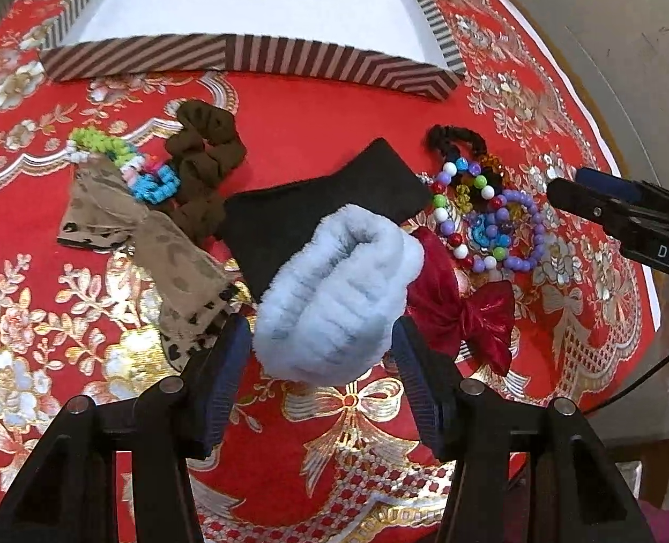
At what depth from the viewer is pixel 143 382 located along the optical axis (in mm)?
143

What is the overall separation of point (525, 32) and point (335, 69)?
16.67 inches

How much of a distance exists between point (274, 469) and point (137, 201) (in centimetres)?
15.3

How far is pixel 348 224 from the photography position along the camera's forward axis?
128 mm

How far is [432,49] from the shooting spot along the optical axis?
24.4cm

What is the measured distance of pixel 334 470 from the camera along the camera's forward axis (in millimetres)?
160

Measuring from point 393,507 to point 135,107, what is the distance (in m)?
0.304

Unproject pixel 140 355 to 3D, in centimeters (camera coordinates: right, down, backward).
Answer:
(-9.9, 4.5, -14.5)

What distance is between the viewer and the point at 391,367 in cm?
18.2

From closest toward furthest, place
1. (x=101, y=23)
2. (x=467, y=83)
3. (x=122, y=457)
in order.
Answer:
(x=122, y=457) < (x=101, y=23) < (x=467, y=83)

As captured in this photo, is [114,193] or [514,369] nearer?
[114,193]

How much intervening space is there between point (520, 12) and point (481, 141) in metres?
0.431

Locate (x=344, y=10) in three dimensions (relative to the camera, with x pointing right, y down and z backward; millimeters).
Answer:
(13, -246, -241)

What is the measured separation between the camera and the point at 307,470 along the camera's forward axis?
0.156m

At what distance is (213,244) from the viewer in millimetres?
168

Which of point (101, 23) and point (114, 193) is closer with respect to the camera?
point (114, 193)

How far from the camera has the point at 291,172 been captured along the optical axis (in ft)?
0.625
